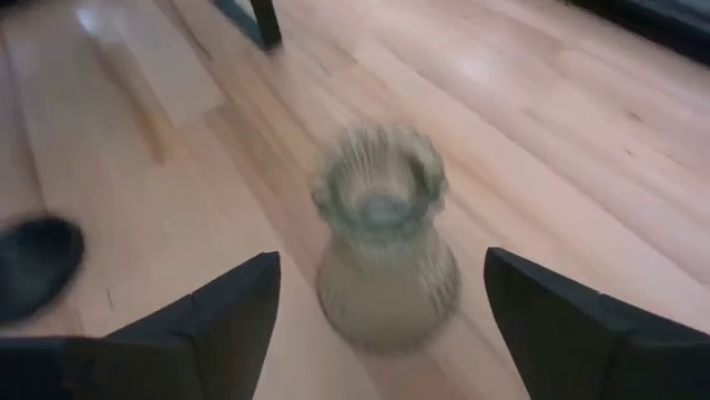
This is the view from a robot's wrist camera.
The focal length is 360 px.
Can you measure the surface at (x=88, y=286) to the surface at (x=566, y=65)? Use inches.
approx. 12.7 inches

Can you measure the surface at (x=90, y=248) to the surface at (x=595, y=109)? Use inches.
approx. 12.3 inches

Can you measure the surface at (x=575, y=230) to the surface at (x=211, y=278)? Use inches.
approx. 7.4 inches

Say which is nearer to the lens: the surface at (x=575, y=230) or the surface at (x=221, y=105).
the surface at (x=575, y=230)

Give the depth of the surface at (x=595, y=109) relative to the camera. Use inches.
approx. 8.6 inches

